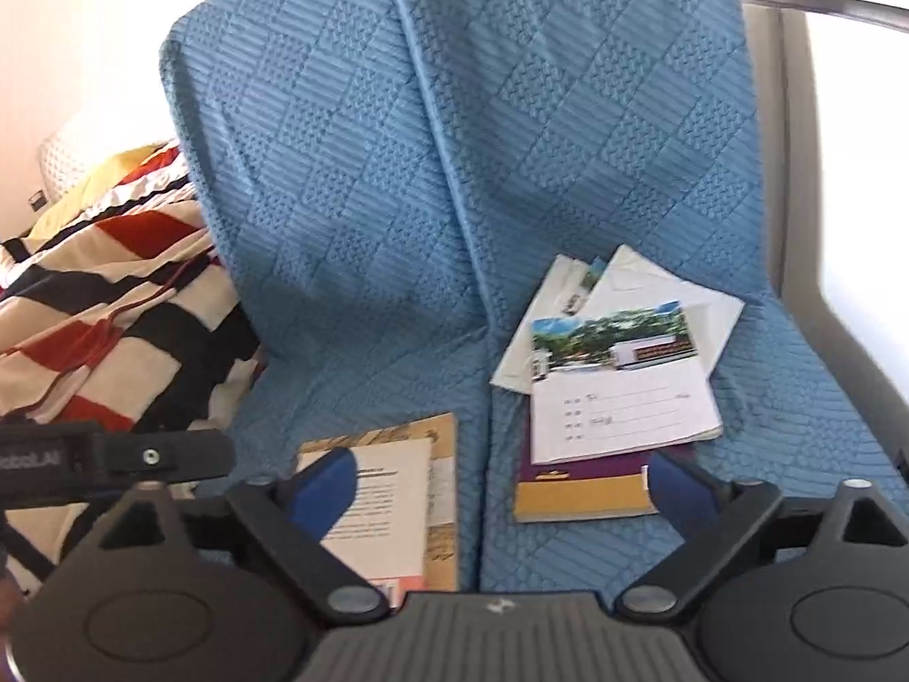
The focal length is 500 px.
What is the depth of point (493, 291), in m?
0.584
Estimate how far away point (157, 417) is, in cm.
49.9
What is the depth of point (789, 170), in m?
0.596
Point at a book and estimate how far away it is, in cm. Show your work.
Location: (617, 381)
Opposite edges: (532, 393), (705, 371)
Apparent size = sqrt((705 - 532)^2 + (393 - 371)^2) = 174 px
Physical size: about 17.2 cm
Distance from the camera = focal length * physical size / apparent size = 500 * 17.2 / 174 = 49.4 cm
